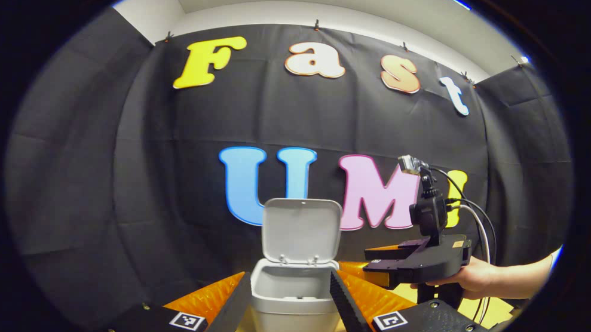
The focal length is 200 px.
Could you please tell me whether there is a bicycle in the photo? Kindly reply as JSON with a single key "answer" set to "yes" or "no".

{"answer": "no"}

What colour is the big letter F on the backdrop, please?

Yellow

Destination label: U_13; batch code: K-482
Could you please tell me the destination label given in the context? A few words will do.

U_13

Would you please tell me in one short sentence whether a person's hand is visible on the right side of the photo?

Yes, a person's hand is visible on the right side.

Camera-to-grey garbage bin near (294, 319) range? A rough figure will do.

27 cm

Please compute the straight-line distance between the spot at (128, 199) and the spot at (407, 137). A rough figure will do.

113 cm

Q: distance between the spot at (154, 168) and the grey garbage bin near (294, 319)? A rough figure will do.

74 cm

